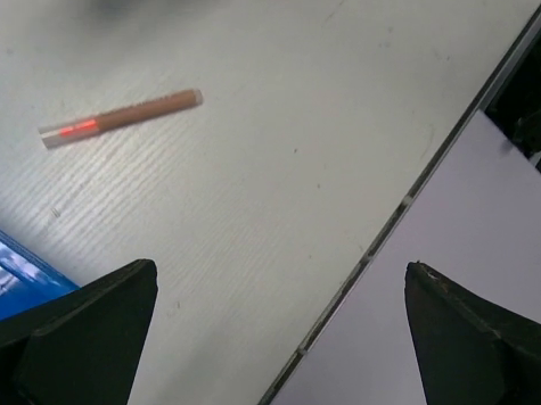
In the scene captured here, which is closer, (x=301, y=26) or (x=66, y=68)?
(x=66, y=68)

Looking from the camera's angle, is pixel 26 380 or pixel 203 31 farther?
pixel 203 31

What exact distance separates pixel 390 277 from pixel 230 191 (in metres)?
0.153

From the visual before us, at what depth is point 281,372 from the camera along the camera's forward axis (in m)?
0.343

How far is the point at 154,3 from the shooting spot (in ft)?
1.202

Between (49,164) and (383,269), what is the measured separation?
271 millimetres

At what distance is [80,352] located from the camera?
10.0 cm

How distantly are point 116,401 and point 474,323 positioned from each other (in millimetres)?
93

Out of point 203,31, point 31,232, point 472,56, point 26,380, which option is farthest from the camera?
point 472,56

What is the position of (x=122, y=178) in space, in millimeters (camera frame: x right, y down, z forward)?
(-109, -18, 337)

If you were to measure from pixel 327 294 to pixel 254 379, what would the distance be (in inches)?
3.46

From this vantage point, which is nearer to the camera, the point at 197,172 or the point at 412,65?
the point at 197,172

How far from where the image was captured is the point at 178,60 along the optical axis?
14.31 inches

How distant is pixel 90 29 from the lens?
0.350 m

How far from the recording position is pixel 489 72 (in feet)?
1.458

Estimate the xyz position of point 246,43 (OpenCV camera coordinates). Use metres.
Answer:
(-0.020, -0.133, 0.381)

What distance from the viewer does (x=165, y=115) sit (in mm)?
353

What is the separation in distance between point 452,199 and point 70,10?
354 millimetres

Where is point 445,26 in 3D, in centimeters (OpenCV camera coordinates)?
(17.4, -17.4, 43.9)

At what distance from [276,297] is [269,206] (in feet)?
0.239

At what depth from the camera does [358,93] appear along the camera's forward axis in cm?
40.1

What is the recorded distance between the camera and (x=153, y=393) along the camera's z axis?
317 millimetres

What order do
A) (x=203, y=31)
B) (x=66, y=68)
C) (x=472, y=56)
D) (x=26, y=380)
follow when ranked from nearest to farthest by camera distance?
1. (x=26, y=380)
2. (x=66, y=68)
3. (x=203, y=31)
4. (x=472, y=56)
